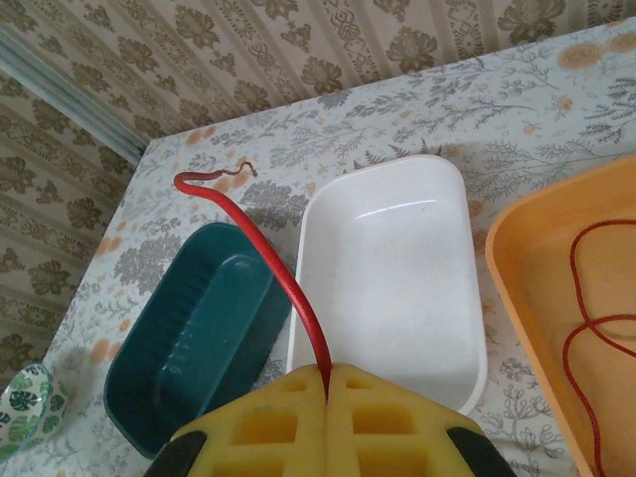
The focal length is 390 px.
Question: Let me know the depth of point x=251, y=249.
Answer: around 48.8 cm

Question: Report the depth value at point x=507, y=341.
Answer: around 32.1 cm

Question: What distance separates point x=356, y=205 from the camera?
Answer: around 43.6 cm

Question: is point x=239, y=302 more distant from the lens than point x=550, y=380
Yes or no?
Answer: yes

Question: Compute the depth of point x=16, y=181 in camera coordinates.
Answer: around 68.1 cm

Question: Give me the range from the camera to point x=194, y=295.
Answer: around 50.3 cm

